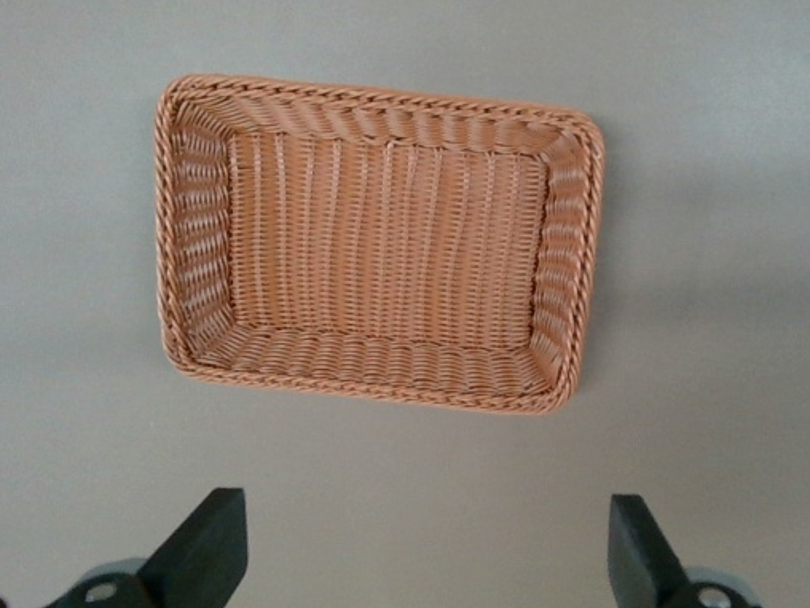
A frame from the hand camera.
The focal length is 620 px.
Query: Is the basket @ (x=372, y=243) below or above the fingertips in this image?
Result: above
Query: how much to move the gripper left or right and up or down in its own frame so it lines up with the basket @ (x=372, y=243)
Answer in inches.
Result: 2.9 in to the left, 2.9 in up
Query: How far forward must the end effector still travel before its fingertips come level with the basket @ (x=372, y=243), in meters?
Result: 0.388 m
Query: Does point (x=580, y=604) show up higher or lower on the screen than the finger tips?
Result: lower
